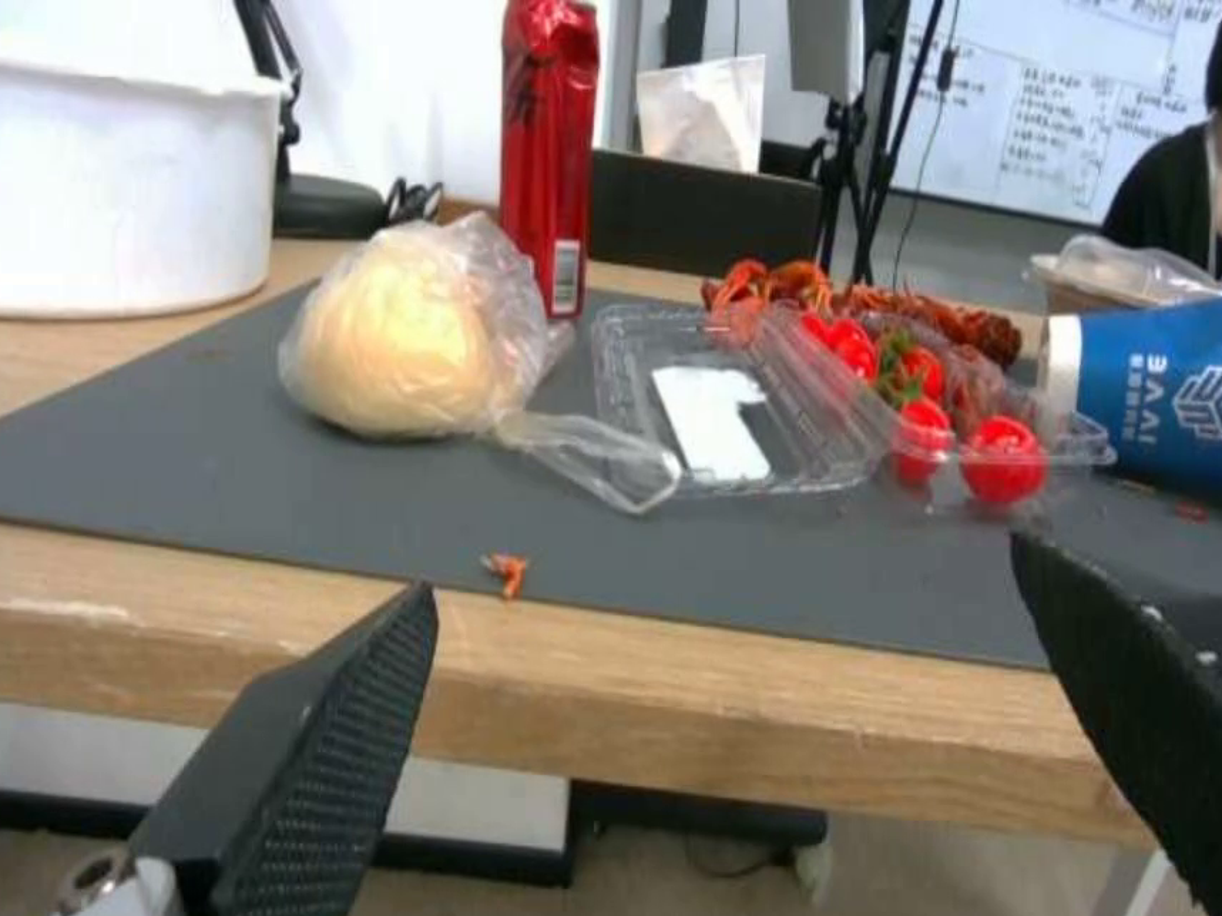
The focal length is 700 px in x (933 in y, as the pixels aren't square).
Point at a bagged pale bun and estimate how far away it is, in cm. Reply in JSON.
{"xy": [389, 358], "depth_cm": 26.0}
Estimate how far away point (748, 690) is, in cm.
18.7
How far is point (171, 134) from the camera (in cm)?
33.6
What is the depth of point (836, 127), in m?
2.003
